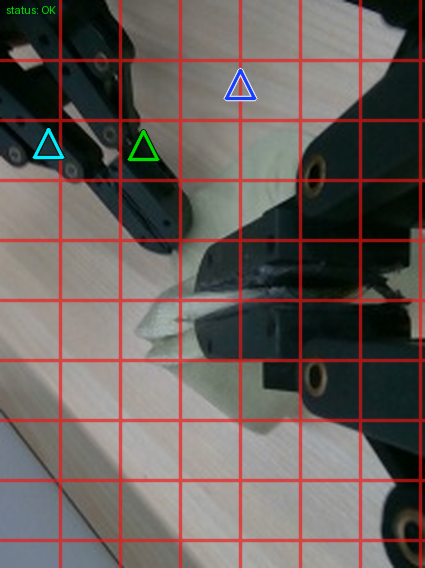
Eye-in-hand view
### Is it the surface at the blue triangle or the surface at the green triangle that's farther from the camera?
The surface at the blue triangle

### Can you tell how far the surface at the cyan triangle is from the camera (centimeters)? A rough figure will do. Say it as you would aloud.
Nineteen centimetres

